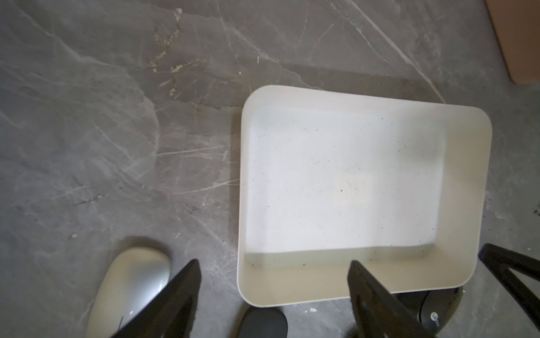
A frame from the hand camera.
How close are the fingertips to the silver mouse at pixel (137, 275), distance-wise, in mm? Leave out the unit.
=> 169
